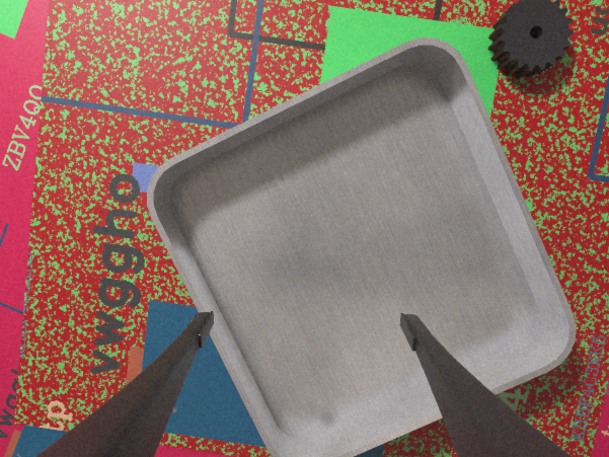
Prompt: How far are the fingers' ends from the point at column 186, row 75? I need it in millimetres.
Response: 156 millimetres

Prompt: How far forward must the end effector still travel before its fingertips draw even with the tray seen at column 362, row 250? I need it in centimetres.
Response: 9 centimetres

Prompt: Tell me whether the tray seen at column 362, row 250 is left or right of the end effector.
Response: right

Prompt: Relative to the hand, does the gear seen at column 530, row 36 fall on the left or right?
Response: right

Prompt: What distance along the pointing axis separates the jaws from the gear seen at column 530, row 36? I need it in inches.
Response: 4 inches

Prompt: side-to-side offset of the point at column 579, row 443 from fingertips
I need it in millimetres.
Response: 156 millimetres right

